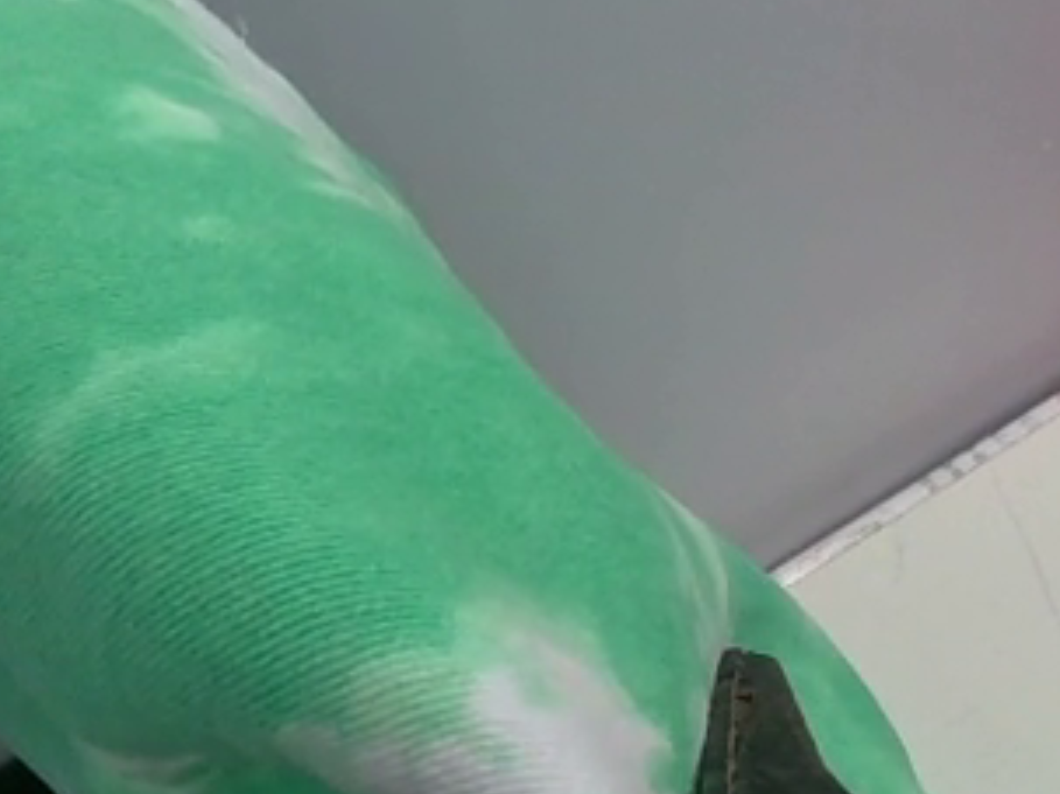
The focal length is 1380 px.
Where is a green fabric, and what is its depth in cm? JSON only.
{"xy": [15, 281], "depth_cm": 11.3}
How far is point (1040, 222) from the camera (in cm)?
48.2
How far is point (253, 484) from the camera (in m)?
0.10
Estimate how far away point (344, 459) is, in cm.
10.8
